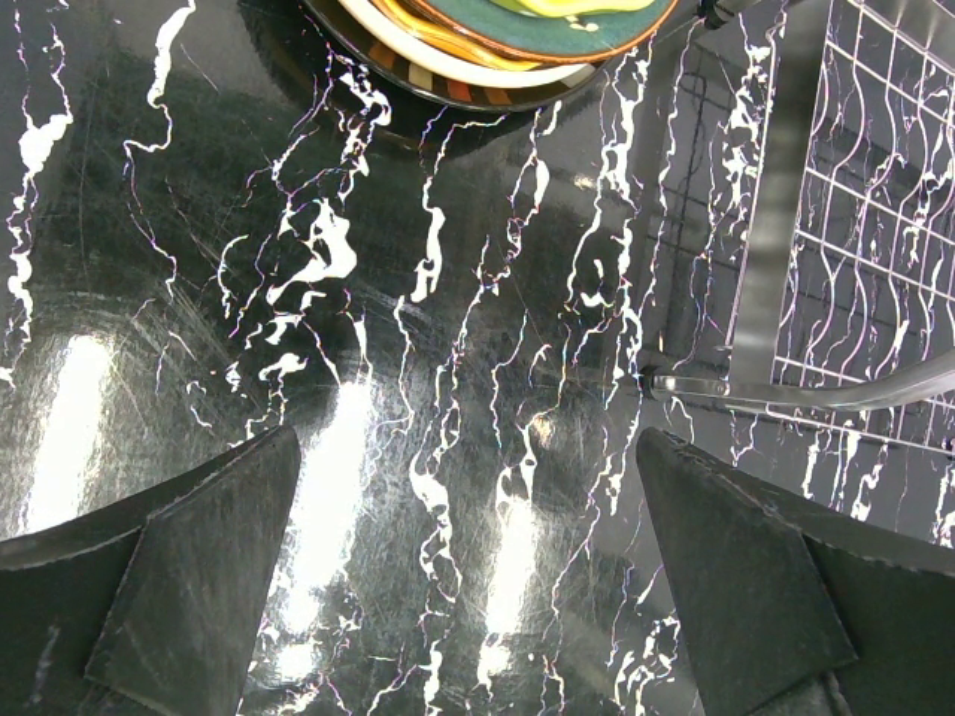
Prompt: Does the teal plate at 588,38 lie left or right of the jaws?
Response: Right!

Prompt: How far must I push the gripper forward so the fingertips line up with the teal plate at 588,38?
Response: The teal plate at 588,38: 19.4 cm.

